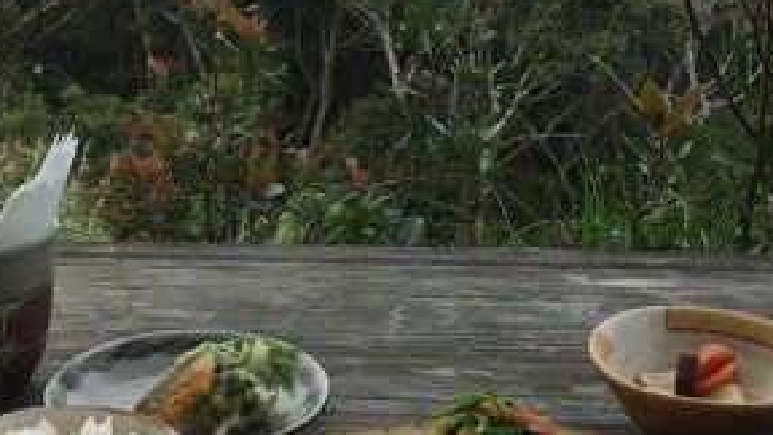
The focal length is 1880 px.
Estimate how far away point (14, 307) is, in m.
0.91
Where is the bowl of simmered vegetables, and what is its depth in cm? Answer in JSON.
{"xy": [715, 377], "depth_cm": 88.9}
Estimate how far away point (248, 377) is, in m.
0.89
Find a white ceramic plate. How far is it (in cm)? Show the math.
Position in the image: (154, 361)
Edge pixels: (49, 377), (323, 404)
Span in pixels = √((323 - 49)² + (404 - 377)²) = 275 px
Real span ≈ 13.8 cm
Distance = focal length · real span / span in pixels = 1880 · 13.8 / 275 = 94.3 cm
